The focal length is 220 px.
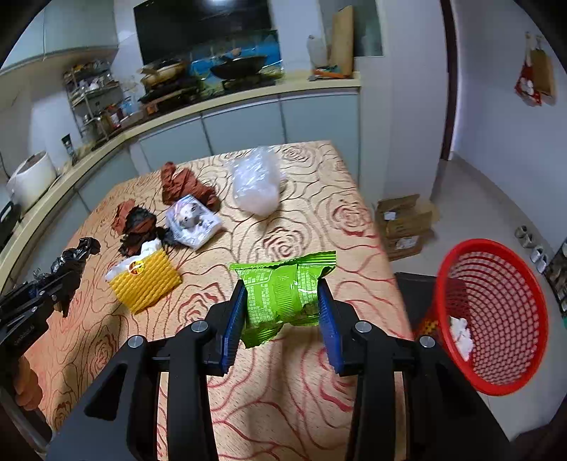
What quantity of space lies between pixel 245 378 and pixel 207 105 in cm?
100.7

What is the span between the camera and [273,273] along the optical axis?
11.2 cm

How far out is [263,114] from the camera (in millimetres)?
880

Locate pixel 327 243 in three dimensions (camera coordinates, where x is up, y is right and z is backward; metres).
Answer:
(-0.011, 0.051, -0.241)

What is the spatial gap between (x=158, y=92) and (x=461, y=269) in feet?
4.342

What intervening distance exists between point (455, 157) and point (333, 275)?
242.6 cm

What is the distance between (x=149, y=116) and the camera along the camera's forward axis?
104.7cm

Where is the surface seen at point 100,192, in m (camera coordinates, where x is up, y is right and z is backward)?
(0.170, -0.754, -0.665)

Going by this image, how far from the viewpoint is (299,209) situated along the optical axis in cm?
29.1

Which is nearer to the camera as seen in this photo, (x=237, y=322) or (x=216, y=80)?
(x=237, y=322)

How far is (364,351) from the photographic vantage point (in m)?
0.064

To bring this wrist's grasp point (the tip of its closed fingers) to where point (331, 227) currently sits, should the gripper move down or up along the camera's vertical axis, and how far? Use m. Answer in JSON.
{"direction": "up", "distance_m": 0.043}

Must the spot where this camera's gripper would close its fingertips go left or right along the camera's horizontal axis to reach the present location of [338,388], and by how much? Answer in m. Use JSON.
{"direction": "right", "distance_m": 0.042}

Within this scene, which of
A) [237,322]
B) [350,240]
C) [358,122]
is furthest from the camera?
[358,122]

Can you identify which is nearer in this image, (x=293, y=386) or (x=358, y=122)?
(x=293, y=386)

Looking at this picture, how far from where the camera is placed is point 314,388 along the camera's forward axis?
134 mm

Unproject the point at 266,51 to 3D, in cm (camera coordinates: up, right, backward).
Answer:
(117.8, -10.1, -105.7)

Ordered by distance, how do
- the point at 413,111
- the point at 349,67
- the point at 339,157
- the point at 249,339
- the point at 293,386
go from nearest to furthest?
1. the point at 249,339
2. the point at 293,386
3. the point at 339,157
4. the point at 413,111
5. the point at 349,67

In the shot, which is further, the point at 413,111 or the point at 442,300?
the point at 413,111

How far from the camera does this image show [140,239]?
0.254 m

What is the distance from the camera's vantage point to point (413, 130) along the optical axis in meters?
0.705

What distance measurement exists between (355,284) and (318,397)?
0.363ft

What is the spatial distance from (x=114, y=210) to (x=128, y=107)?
1.172m

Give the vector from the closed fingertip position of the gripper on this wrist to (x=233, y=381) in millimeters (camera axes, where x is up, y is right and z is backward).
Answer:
(-85, -41, -15)

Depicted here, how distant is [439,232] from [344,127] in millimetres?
826

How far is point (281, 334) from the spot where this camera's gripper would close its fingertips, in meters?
0.066

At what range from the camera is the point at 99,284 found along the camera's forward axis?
0.240 meters
